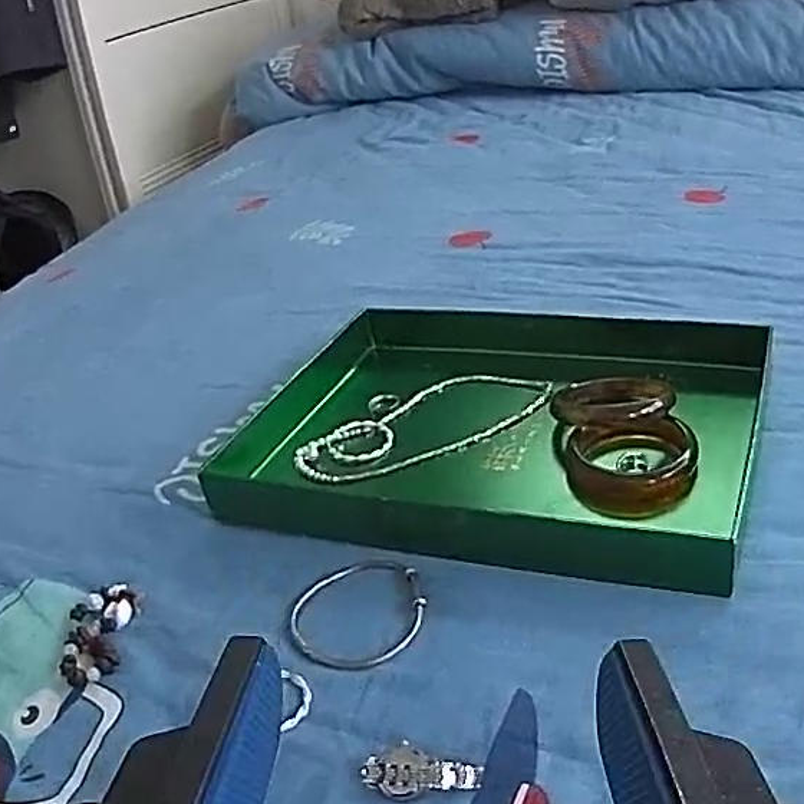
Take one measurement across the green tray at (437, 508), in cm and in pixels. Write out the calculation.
Physical span ≈ 30.6 cm
Edge pixels: (269, 399), (752, 462)
Span in pixels = √((752 - 269)² + (462 - 399)²) = 487 px
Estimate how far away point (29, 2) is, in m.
1.431
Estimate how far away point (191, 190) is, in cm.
126.8
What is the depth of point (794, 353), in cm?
58.2
